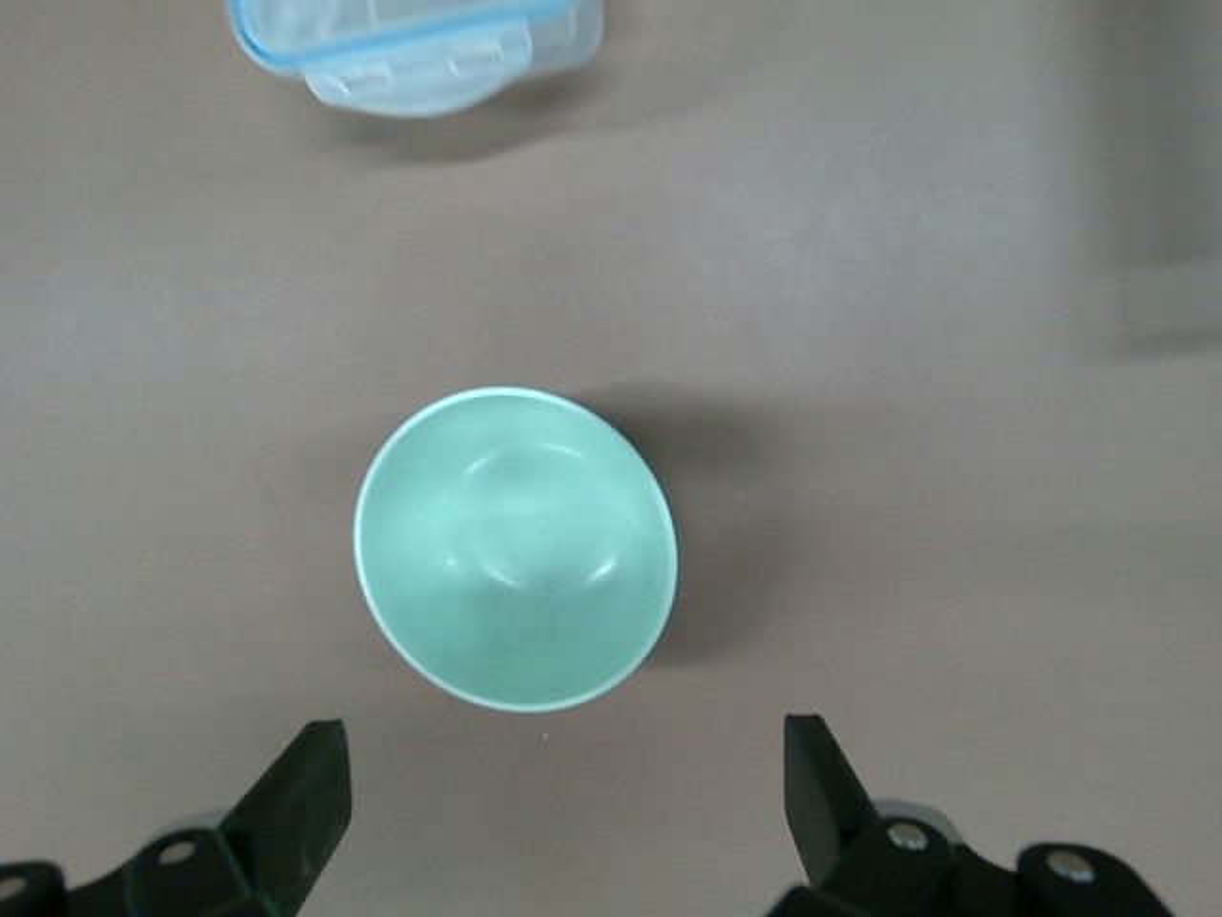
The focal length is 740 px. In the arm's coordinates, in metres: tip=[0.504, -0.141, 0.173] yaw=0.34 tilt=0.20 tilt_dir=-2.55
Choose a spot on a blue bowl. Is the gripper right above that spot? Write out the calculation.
Blue bowl: pixel (516, 533)
Spot straight below the gripper: (653, 551)
Offset right in the picture ≈ -0.068 m
Offset up in the picture ≈ -0.004 m
Picture right, in the arm's axes = (cos(yaw), sin(yaw)) = (cos(0.34), sin(0.34)) = (0.943, 0.333)
Picture up, in the arm's axes = (-sin(yaw), cos(yaw)) = (-0.333, 0.943)
Move = offset right × picture right + offset up × picture up = -0.068 × (0.943, 0.333) + (-0.004) × (-0.333, 0.943) = (-0.063, -0.026) m
Goal = tip + move = (0.504, -0.141) + (-0.063, -0.026) = (0.441, -0.167) m
Length of the move = √((-0.063)² + (-0.026)²) = 0.068 m
Lined up (within 0.02 m)? 0.068 ≥ 0.02, so no
